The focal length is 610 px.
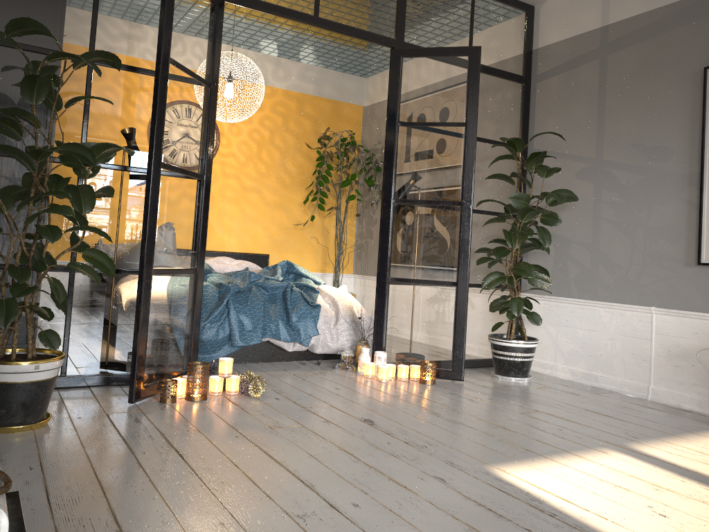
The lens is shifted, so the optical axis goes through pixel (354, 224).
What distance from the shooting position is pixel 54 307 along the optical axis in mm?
3264

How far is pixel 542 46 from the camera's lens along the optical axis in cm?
504

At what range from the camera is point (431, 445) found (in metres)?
2.69

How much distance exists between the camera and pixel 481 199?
15.9 feet

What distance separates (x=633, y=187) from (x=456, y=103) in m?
1.35

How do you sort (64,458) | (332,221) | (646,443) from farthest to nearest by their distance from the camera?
1. (332,221)
2. (646,443)
3. (64,458)

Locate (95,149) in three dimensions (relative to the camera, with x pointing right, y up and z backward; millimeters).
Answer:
(-1238, 355, -2933)

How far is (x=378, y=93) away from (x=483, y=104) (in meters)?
2.50

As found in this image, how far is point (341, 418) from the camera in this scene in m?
3.03

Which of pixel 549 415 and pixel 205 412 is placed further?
pixel 549 415

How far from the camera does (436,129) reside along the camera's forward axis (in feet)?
14.1

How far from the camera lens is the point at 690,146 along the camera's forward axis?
12.8ft

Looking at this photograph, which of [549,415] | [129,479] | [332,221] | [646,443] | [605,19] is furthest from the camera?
[332,221]

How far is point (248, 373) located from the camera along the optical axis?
11.6 ft

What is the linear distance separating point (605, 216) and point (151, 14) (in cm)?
330

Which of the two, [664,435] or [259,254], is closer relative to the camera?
[664,435]

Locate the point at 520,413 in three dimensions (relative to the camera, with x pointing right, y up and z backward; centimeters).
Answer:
(91, -104, -336)

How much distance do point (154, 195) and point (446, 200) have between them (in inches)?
79.1

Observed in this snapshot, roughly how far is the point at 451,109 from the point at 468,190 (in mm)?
581

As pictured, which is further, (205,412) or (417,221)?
(417,221)

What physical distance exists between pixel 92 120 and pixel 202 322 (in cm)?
145

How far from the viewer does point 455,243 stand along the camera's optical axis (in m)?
4.22

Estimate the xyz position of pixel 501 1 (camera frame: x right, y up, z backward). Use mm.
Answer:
(1191, 1799, -4957)
